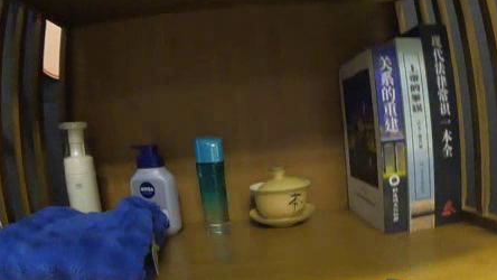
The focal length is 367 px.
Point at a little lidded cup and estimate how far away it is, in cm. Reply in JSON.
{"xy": [281, 195], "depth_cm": 47.5}
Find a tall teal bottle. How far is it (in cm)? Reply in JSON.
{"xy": [211, 180], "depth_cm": 47.6}
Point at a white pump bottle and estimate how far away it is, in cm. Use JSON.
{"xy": [79, 166], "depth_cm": 44.0}
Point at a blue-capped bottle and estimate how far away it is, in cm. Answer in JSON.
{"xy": [156, 184], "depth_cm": 46.2}
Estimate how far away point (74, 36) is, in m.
0.504
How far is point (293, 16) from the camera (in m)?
0.559
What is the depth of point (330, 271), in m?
0.320
